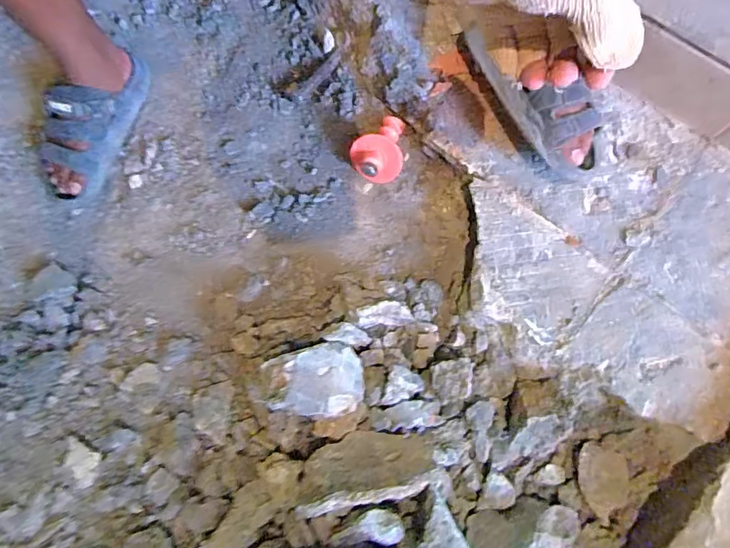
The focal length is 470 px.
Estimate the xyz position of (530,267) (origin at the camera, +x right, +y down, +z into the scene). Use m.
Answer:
(0.218, -0.009, 0.618)

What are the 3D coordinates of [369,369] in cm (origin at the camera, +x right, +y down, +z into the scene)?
(0.5, 12.2, 60.0)

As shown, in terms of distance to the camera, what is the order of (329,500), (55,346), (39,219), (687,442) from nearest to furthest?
(329,500) < (687,442) < (55,346) < (39,219)

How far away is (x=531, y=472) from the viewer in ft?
1.976

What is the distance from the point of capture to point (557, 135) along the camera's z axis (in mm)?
583

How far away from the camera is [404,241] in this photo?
2.279 ft

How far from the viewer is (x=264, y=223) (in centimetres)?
71.5

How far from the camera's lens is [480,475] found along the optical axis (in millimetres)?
586

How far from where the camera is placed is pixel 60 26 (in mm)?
588

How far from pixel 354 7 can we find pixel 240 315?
19.83 inches

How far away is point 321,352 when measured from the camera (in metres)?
0.585

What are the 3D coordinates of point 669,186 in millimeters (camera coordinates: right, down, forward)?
(409, -118, 630)

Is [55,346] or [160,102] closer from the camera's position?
[55,346]

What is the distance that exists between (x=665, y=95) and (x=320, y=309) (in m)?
0.542

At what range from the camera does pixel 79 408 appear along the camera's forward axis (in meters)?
0.651

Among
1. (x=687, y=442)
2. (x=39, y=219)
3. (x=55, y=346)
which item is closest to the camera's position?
(x=687, y=442)

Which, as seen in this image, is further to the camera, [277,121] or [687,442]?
[277,121]

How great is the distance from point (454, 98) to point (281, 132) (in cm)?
27.4

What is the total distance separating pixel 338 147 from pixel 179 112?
0.894ft

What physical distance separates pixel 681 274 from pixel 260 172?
60.7 centimetres

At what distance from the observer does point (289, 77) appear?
76.1 centimetres

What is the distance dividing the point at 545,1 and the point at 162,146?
0.658 meters

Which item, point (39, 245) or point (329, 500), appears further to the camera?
point (39, 245)
